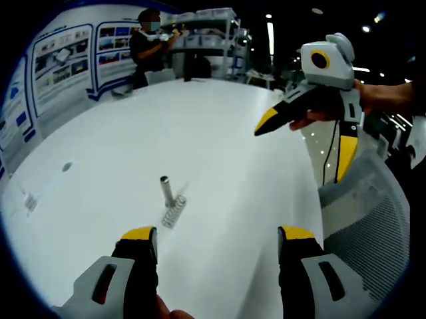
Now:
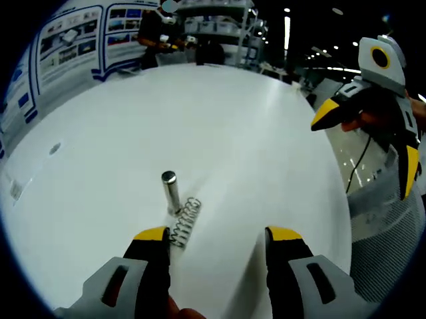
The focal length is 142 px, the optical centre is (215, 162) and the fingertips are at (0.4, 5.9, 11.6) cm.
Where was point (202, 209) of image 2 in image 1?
[187, 204]
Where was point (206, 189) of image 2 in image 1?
[191, 189]
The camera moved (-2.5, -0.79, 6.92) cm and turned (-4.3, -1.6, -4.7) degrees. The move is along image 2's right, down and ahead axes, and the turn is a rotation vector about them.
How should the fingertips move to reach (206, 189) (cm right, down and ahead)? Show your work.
In image 1: (191, 189)
Lens distortion: small
Without the rotation = (191, 189) rotated by (4.3, 1.6, 4.7) degrees = (194, 176)
Disparity in y = 176 - 189 = -13 px
Pixels from centre = 176 - 162 = 14 px
Depth = (focal length * move down - pixels from centre * move ahead) / disparity = (142 * (-0.79) - 14 * 6.92) / (-13) = (-112.18 - 96.88) / (-13) = -209.06 / (-13) = 16.1 cm
Right of the camera = (x - centre x) * depth / focal length = (206 - 215) * 16.1 / 142 = -1.0 cm
Down from the camera = (y - centre y) * depth / focal length = (189 - 162) * 16.1 / 142 = 3.1 cm
From the fingertips = (right, down, depth) - fingertips = (-1.0, 3.1, 16.1) - (0.4, 5.9, 11.6) = (-1.4, -2.8, 4.5) cm
Is that point where the fingertips would close? no
